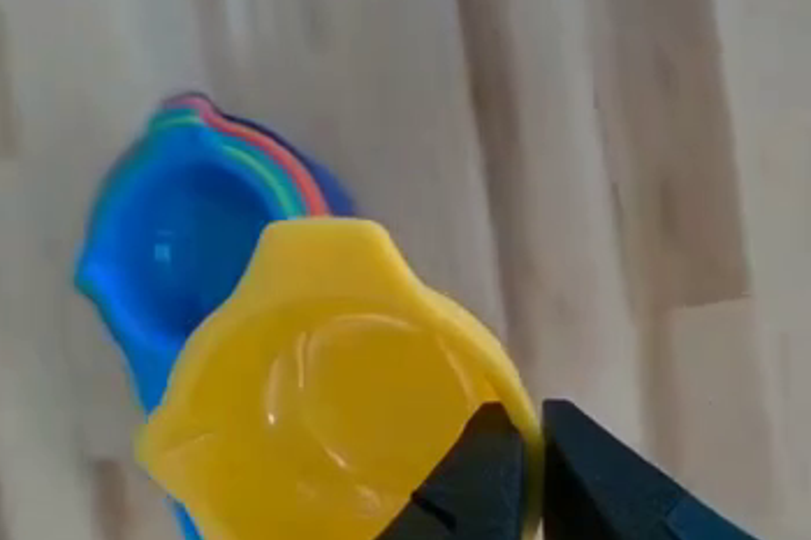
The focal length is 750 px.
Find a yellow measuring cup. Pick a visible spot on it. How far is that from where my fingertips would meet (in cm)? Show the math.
Where the fingertips would meet: pixel (530, 434), depth ≈ 10.9 cm
Yellow measuring cup: pixel (339, 369), depth ≈ 11.6 cm
Ahead = object depth - fingertip depth = 11.6 - 10.9 = 0.7 cm
Right of the fingertips ≈ -2.9 cm
Down from the fingertips ≈ -0.9 cm
Distance = √(ahead² + right² + down²) = √(0.7² + (-2.9)² + (-0.9)²) = 3.1 cm
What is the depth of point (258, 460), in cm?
11.6
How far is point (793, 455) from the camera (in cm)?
26.6
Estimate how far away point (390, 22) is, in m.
0.28
